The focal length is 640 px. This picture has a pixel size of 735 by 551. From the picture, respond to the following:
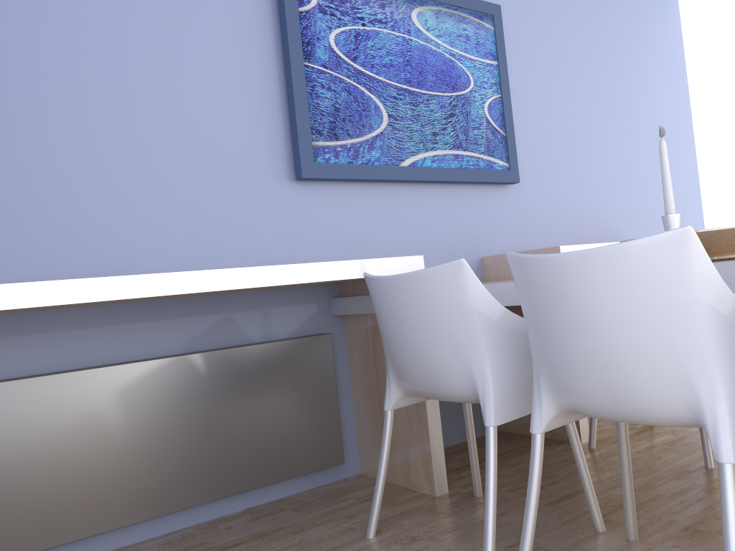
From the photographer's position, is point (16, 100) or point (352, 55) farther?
point (352, 55)

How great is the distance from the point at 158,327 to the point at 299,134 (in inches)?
35.4

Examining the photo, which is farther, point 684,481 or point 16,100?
point 684,481

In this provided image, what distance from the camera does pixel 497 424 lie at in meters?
1.60

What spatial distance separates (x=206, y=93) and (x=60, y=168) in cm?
59

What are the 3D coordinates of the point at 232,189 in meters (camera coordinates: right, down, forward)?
(-0.50, -0.32, 2.36)

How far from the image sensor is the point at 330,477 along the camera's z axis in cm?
250

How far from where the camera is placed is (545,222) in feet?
11.1

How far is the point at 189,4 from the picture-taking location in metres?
2.32

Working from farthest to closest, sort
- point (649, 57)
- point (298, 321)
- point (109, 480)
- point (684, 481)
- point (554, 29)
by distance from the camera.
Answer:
point (649, 57), point (554, 29), point (298, 321), point (684, 481), point (109, 480)

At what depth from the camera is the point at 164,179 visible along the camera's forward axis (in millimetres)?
2212

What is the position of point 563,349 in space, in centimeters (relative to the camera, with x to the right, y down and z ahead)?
(41, 16, 135)

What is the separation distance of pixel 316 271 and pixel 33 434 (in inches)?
37.4

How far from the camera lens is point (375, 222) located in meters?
2.72

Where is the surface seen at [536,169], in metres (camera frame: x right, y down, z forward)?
(0.90, -0.56, 3.37)

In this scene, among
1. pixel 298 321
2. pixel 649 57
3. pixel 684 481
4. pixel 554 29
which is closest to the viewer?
pixel 684 481

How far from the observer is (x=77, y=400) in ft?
6.31

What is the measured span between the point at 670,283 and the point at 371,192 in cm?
170

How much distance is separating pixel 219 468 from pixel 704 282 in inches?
64.3

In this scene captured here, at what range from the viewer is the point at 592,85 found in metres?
3.72

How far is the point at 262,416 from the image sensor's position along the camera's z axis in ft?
7.44

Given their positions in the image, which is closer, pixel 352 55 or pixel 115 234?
pixel 115 234

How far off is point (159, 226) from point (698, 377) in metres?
1.71
